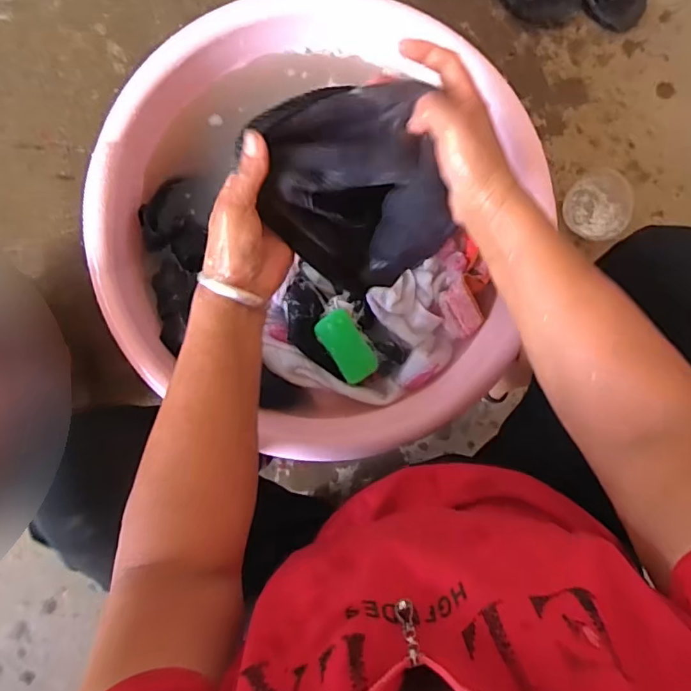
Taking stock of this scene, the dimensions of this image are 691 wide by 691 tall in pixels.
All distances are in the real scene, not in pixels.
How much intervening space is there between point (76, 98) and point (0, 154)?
5.77 inches

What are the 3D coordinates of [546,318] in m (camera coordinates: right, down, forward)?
(0.152, -0.021, 0.384)

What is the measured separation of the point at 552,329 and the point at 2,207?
32.85 inches

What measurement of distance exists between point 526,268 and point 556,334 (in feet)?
0.181

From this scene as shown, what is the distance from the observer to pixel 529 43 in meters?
0.850

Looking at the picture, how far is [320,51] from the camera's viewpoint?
0.680 m

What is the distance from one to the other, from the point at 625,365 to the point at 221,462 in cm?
28.7

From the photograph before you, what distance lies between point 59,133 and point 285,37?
0.405 meters

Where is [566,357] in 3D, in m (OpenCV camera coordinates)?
(0.164, 0.009, 0.376)

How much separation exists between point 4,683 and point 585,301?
3.330 ft

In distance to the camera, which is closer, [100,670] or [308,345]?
[100,670]

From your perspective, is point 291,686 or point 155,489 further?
point 155,489

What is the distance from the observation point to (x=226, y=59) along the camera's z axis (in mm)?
644

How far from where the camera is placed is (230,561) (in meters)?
0.353

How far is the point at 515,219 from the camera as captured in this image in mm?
387

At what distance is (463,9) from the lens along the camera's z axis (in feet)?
2.701

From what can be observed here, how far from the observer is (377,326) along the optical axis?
0.715 meters

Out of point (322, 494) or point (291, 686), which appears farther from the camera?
point (322, 494)

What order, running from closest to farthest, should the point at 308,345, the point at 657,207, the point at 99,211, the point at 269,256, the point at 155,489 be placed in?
the point at 155,489 < the point at 269,256 < the point at 99,211 < the point at 308,345 < the point at 657,207

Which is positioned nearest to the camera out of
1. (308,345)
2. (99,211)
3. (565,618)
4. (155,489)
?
(565,618)

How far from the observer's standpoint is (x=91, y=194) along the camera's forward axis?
1.967 ft

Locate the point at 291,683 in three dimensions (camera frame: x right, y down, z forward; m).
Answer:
(-0.027, 0.166, 0.250)

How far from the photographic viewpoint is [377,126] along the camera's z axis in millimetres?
397
